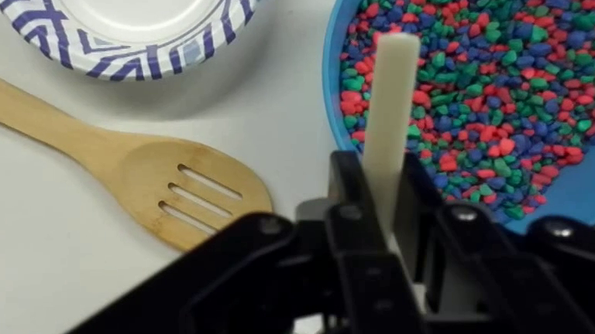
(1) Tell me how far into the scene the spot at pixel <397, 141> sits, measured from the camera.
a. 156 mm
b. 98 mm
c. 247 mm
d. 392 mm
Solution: a
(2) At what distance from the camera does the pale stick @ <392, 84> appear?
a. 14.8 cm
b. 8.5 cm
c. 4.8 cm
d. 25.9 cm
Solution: a
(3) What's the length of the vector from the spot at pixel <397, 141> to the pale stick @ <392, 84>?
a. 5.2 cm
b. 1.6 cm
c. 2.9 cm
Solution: b
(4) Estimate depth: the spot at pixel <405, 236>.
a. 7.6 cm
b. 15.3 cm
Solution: b
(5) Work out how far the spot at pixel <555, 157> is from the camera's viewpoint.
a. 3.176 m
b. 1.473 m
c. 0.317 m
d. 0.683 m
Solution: c
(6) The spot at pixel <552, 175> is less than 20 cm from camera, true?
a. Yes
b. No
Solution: b
